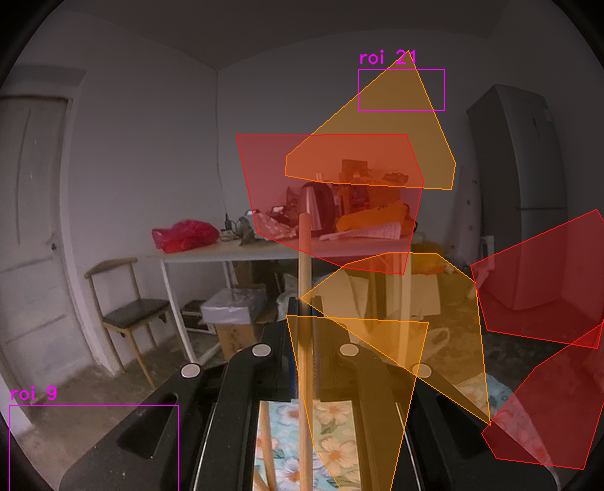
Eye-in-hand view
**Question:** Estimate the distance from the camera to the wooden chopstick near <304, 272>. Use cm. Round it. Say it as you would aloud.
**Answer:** thirteen centimetres

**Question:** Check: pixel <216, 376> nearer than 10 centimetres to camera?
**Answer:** yes

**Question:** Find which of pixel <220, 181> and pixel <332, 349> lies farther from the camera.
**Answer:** pixel <220, 181>

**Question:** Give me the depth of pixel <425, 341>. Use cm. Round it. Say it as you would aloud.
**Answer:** eighty-seven centimetres

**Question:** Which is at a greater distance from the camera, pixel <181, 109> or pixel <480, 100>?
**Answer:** pixel <181, 109>

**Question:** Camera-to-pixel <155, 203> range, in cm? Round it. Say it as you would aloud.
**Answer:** one hundred fifty centimetres

